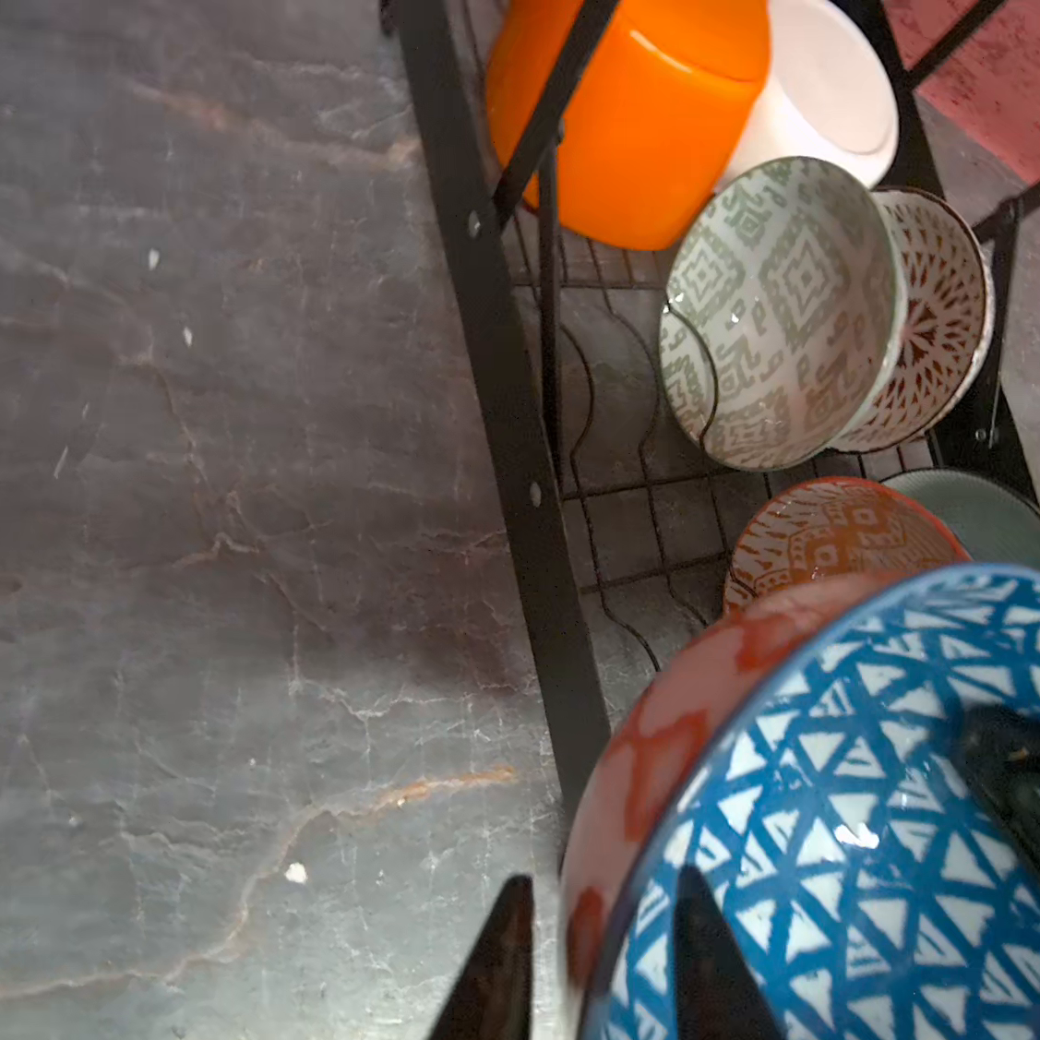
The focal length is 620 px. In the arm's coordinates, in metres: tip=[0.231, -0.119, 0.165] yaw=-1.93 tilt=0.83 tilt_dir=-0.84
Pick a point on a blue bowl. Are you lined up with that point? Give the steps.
Blue bowl: at (857, 865)
Spot straight below the gripper: (405, 799)
Gap right in the image ≈ 0.075 m
Gap up in the image ≈ -0.005 m
Image right, in the arm's axes = (cos(yaw), sin(yaw)) = (cos(-1.93), sin(-1.93)) = (-0.352, -0.936)
Image up, in the arm's axes = (-sin(yaw), cos(yaw)) = (0.936, -0.352)
Move = gap right × image right + gap up × image up = 0.075 × (-0.352, -0.936) + (-0.005) × (0.936, -0.352) = (-0.031, -0.068) m
Target = tip + move = (0.231, -0.119) + (-0.031, -0.068) = (0.200, -0.187) m
Distance to move = √((-0.031)² + (-0.068)²) = 0.075 m
Lined up (within 0.02 m)? 0.075 ≥ 0.02, so no
